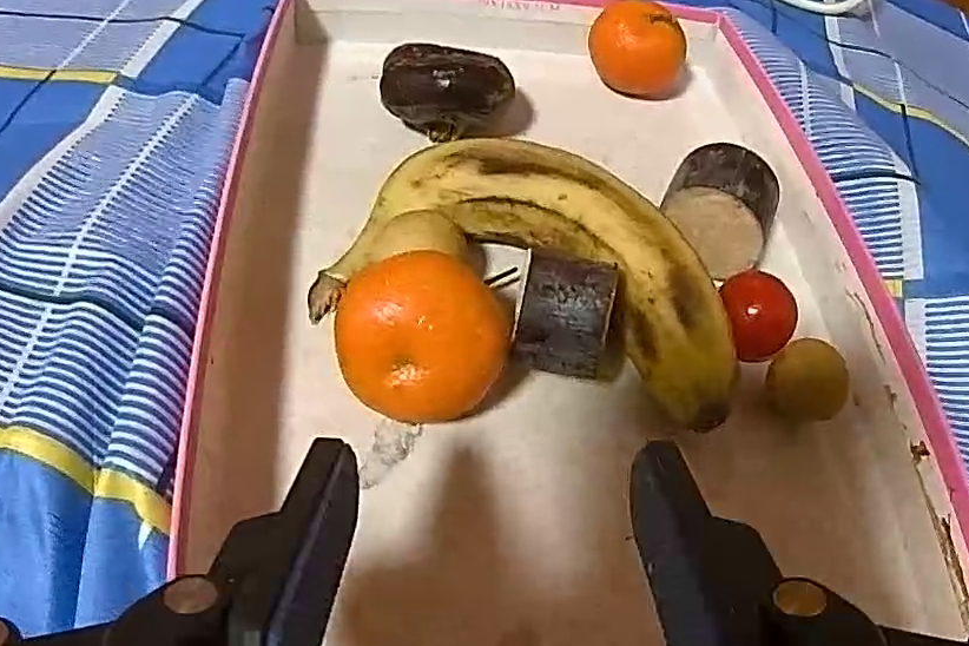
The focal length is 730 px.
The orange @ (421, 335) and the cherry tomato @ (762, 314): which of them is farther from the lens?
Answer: cherry tomato
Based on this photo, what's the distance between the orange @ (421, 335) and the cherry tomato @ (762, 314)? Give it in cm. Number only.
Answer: 10
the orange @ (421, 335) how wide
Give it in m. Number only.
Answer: 0.04
